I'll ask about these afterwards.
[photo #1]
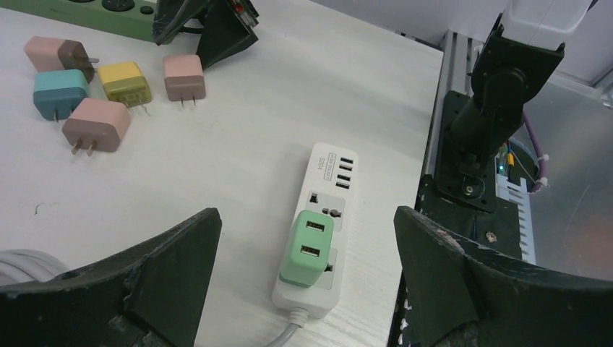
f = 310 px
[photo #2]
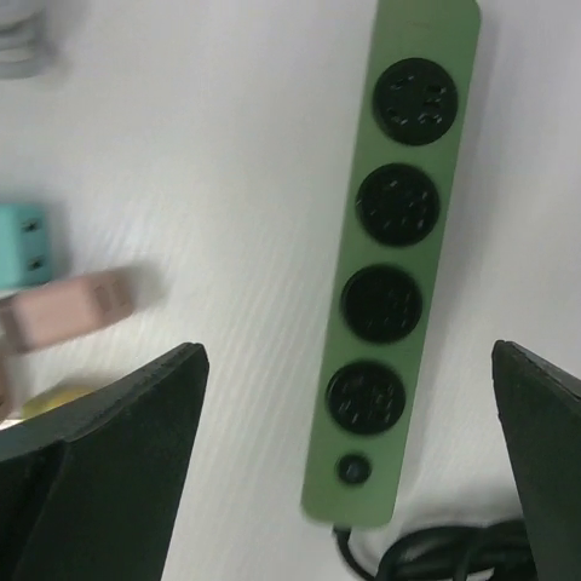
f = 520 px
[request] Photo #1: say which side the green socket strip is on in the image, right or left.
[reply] Left.
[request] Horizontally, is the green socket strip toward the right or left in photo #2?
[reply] Right.
